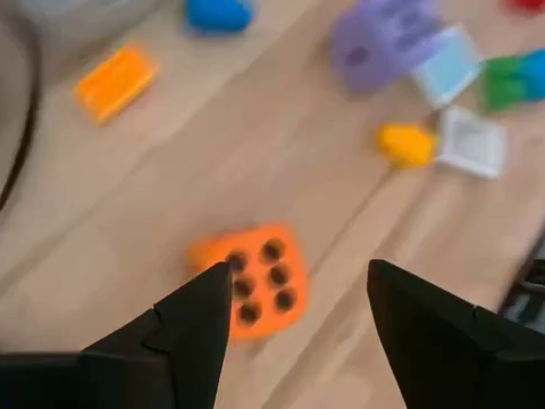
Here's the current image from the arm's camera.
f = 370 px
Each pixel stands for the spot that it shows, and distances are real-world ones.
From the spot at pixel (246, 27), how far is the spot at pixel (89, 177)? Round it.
approx. 20cm
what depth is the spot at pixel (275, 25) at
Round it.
approx. 38cm
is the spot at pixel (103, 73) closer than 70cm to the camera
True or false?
true
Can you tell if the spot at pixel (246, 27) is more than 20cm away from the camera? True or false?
true
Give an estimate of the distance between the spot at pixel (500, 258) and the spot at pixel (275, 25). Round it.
approx. 39cm
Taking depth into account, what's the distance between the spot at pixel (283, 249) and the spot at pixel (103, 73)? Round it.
approx. 20cm
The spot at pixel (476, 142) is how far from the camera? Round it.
approx. 45cm
